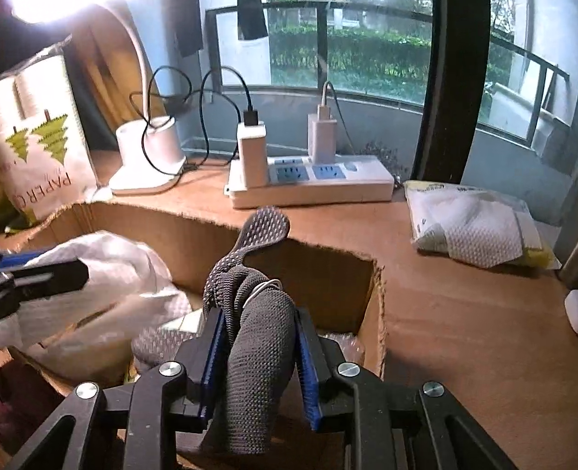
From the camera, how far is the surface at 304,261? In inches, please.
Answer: Approximately 6.5 in.
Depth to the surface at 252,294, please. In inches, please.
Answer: Around 4.6 in.
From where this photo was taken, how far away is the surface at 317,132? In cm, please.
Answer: 30.9 cm, roughly.
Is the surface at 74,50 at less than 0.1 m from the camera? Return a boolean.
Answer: false
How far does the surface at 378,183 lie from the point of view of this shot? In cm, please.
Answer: Its depth is about 30.7 cm.
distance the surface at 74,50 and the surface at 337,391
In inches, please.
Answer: Just about 19.5 in.
